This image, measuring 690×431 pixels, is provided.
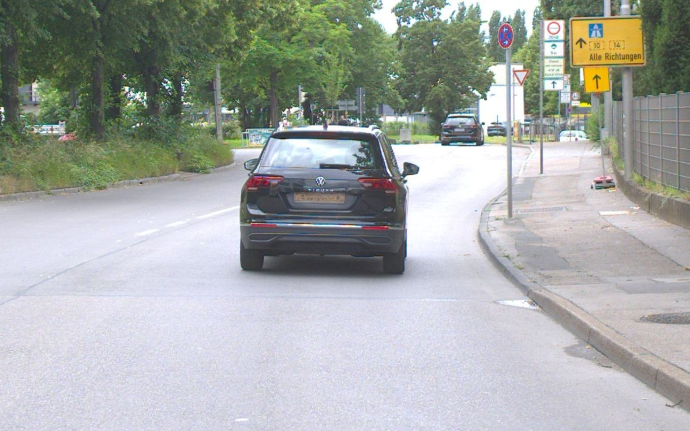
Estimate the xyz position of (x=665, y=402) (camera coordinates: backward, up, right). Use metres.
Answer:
(-11.49, -1.07, 1.85)

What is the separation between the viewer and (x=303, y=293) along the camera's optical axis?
61.7 ft

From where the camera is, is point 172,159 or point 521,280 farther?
point 172,159

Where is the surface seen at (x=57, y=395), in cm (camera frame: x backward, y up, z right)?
(-1177, -106, -171)

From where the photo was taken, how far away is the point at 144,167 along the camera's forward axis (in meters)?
53.4

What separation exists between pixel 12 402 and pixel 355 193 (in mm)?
9631

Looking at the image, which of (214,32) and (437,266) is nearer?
(437,266)

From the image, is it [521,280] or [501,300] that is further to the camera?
[521,280]

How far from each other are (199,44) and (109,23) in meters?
11.8

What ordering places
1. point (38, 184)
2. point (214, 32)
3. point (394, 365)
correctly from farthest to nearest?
point (214, 32), point (38, 184), point (394, 365)

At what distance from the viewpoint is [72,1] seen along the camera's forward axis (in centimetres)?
5128

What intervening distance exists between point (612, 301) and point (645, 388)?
4549 mm

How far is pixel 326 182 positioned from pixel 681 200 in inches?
414

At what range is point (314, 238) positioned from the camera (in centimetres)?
2049

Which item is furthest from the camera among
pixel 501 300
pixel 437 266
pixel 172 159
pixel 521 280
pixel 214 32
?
pixel 214 32

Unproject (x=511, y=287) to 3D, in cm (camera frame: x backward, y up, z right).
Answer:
(-1992, -71, 167)

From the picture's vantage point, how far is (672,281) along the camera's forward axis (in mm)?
18885

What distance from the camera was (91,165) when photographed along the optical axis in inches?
1890

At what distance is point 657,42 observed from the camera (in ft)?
131

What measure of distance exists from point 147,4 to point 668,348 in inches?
1652

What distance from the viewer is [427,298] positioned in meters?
18.4

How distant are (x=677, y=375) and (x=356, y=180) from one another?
896 centimetres

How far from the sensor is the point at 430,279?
67.8 ft
